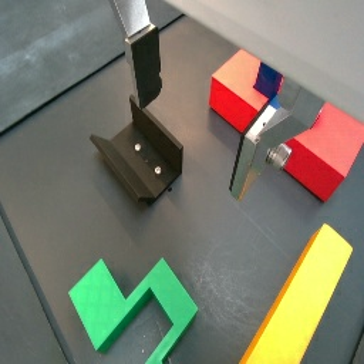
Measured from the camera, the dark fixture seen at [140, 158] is 37 cm away.
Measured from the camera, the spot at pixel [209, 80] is 46 cm away.
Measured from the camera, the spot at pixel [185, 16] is 58 cm away.
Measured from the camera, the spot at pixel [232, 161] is 37 cm away.
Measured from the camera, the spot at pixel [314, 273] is 25 cm away.
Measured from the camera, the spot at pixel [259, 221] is 32 cm away.
